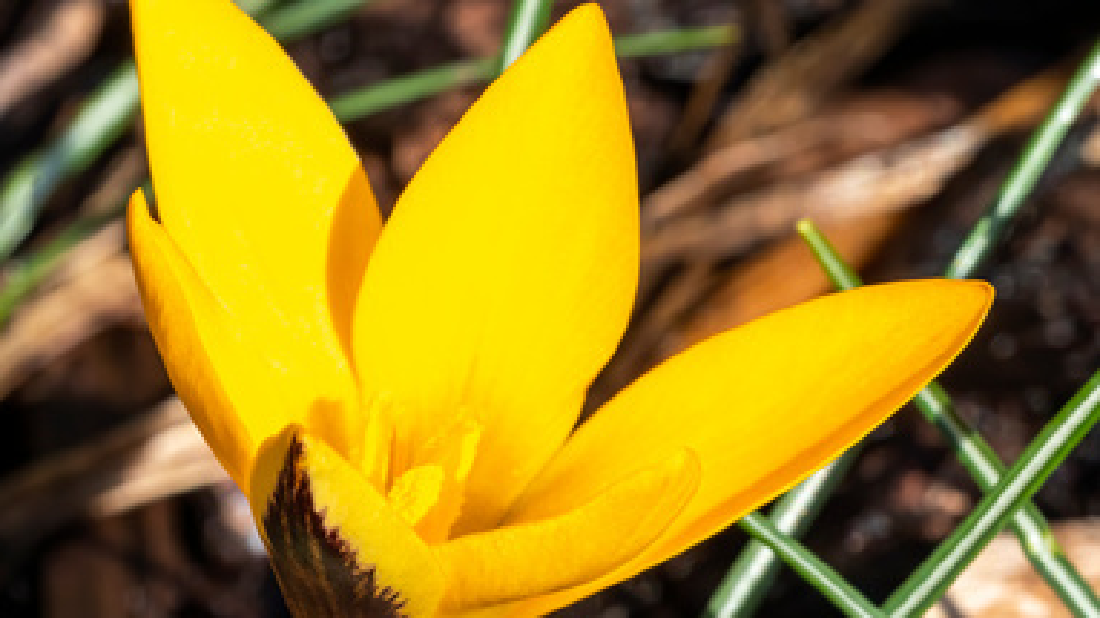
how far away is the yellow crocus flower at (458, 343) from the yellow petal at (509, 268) 0.2 inches
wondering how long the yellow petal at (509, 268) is 1.2 inches
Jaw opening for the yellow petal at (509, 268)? 0.6 inches
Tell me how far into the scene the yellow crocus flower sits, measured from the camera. 6.9 inches
